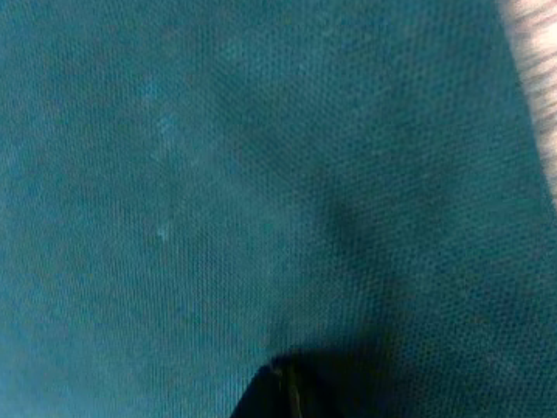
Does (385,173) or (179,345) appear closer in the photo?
(385,173)

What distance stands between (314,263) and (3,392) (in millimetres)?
103

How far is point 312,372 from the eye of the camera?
3.47 inches

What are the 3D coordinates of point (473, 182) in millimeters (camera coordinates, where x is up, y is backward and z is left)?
(4, -70, -27)

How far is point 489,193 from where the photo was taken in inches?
2.74

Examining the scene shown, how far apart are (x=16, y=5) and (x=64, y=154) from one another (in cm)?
2.7

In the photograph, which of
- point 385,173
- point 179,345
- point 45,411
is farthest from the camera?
point 45,411

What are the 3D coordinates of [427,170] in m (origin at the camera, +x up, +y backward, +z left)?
(0.006, -0.071, -0.021)

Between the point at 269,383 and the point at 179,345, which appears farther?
the point at 179,345

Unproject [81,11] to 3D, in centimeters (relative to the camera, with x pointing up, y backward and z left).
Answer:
(3.2, -8.3, 3.2)

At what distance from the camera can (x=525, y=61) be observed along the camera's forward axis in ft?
0.200

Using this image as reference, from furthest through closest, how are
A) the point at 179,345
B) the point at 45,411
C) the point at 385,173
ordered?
1. the point at 45,411
2. the point at 179,345
3. the point at 385,173

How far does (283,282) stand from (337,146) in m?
0.026

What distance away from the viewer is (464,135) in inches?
2.67

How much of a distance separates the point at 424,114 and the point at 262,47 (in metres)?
0.025

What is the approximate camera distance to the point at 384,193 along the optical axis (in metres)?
0.075

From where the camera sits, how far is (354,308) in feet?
0.275

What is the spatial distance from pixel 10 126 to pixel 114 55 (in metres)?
0.032

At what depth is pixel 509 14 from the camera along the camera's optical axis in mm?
60

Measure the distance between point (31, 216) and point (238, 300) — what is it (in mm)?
49

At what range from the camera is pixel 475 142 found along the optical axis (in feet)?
0.222

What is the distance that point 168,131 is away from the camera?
0.281 feet
